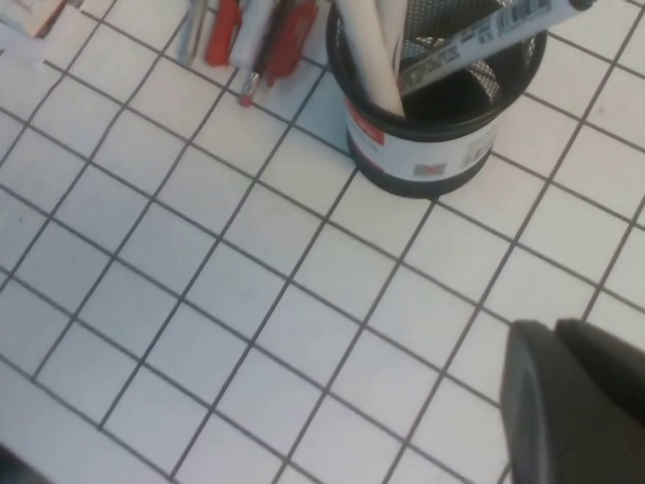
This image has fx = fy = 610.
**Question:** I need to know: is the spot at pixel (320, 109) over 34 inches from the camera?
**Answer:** No

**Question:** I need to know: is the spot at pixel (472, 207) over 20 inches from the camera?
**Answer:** No

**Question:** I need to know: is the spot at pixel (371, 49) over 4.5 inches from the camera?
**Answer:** Yes

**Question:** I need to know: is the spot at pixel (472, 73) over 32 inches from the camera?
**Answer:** No

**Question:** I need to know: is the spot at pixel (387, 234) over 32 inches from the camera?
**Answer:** No

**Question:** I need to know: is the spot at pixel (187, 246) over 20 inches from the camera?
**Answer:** No

